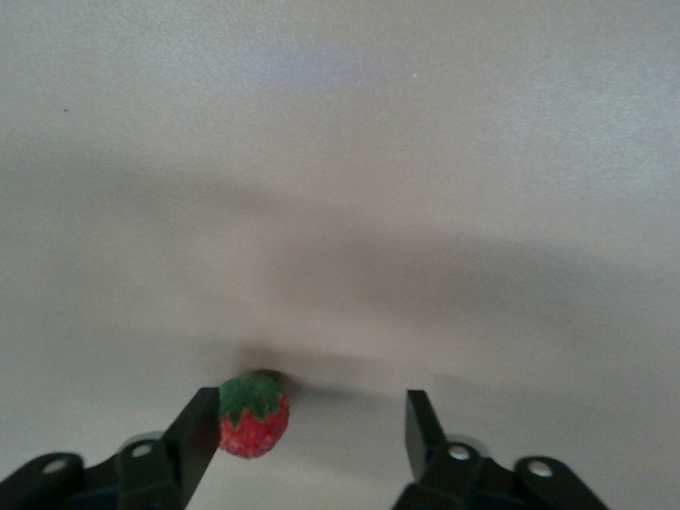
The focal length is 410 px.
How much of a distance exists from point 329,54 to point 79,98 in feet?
0.31

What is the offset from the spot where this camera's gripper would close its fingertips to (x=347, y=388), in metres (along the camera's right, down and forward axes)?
(0.013, -0.002, 0.016)

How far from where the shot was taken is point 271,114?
151 mm

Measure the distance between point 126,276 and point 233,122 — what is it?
7.7cm

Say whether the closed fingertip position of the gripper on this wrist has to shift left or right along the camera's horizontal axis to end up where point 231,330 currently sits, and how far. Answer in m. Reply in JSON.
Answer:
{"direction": "left", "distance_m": 0.036}

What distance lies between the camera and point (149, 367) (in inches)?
7.02

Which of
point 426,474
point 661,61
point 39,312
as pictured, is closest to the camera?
point 426,474

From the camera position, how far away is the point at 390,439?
0.19m

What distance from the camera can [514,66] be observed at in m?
0.14

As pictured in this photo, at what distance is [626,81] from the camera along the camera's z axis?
5.76 inches

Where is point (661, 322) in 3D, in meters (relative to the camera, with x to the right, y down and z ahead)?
(0.133, 0.028, 0.170)

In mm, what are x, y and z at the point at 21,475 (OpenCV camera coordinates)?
(-78, 54, 100)

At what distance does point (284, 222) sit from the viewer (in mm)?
161

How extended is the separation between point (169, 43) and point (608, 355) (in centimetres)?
21.3

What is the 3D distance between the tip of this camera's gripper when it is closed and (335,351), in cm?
2.4

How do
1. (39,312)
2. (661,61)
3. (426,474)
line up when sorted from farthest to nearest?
1. (39,312)
2. (661,61)
3. (426,474)

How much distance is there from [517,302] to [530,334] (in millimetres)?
16

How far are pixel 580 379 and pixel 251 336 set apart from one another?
0.472 feet

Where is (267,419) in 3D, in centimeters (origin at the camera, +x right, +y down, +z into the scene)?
(-3.0, 6.4, 16.2)

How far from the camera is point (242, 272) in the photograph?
16.7 cm

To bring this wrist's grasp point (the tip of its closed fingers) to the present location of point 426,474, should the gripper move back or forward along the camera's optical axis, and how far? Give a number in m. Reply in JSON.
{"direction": "back", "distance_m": 0.062}

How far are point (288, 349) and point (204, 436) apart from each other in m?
0.05

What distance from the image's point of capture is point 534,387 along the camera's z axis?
0.18 metres

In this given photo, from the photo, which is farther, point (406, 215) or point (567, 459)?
point (567, 459)

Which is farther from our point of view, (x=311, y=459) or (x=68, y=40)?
(x=311, y=459)

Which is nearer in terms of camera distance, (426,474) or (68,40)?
(426,474)

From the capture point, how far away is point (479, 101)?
0.488 ft
